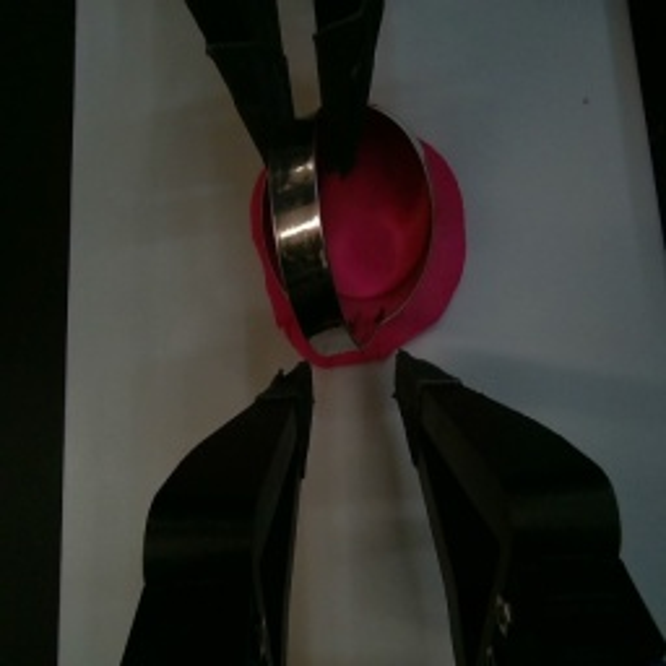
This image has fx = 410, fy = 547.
I'm wondering how far the cutter near (300, 230) is from the spot at pixel (139, 521).
~12.4 cm
depth of the cutter near (300, 230) relative to the spot at pixel (469, 461), how much more
Something like 3.9 cm.
I want to know how far the spot at pixel (321, 547) is from the camera.
I'd estimate 16.4 cm.
Depth to the spot at pixel (508, 586), please.
Estimated at 7.2 cm.
please estimate depth for the spot at pixel (511, 191)
Depth: 17.2 cm.
Work out how far the spot at pixel (115, 360) is from the spot at pixel (232, 159).
approx 8.9 cm
How far off is the spot at pixel (115, 360) from whoever took this picture?
The camera is 18.8 cm from the spot at pixel (115, 360).
